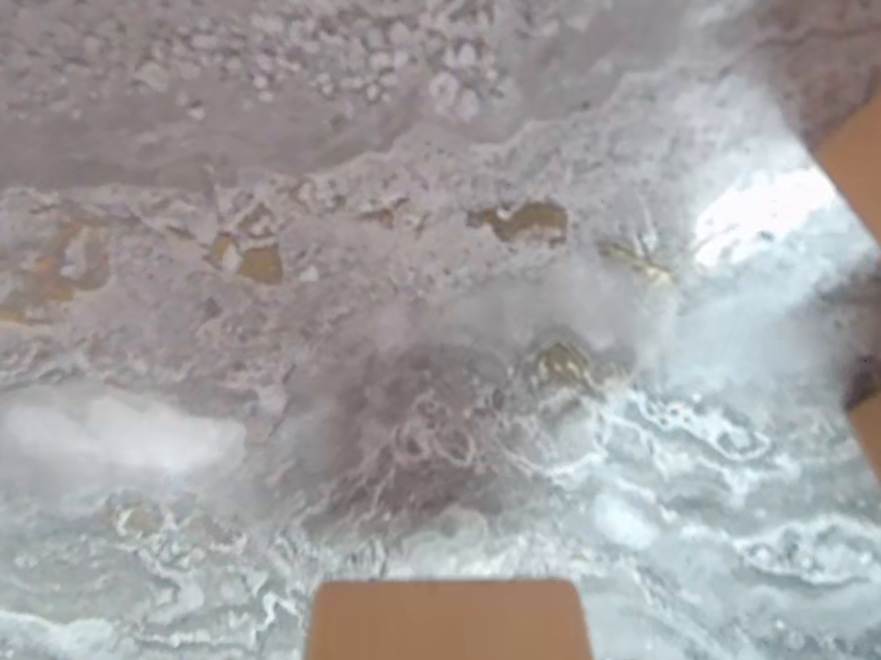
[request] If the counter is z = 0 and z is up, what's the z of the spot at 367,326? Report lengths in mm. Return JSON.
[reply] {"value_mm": 0}
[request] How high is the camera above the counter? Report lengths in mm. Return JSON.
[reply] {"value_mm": 99}
